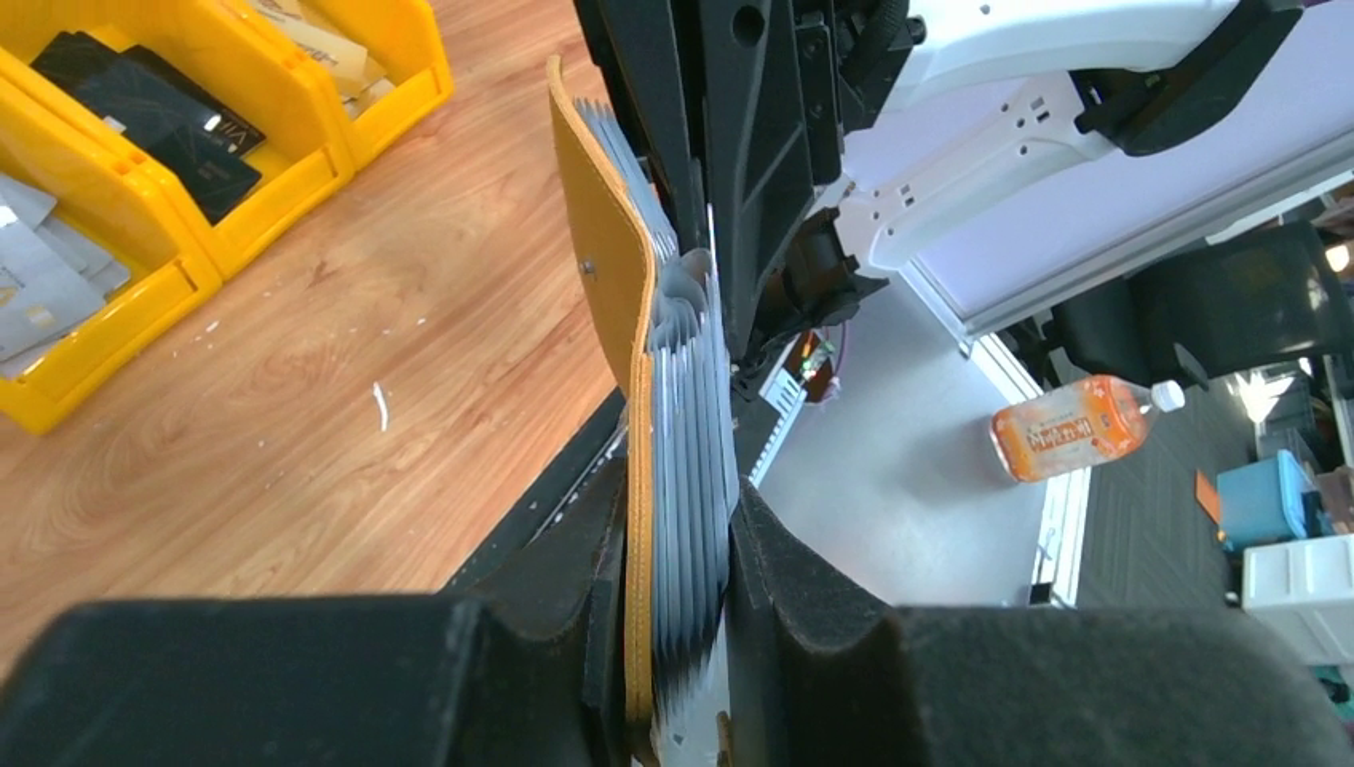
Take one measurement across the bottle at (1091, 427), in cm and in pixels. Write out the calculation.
Actual span ≈ 9.4 cm
Edges: (1077, 383), (1103, 462)
Span in pixels = √((1103 - 1077)² + (462 - 383)²) = 83 px
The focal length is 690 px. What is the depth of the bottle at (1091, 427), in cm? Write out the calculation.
Depth = focal length × actual span / span in pixels = 690 × 9.4 / 83 = 78.1 cm
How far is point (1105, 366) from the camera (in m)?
2.17
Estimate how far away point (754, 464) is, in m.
0.62
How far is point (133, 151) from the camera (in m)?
0.35
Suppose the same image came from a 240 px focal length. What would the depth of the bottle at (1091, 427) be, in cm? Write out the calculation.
Depth = focal length × actual span / span in pixels = 240 × 9.4 / 83 = 27.2 cm
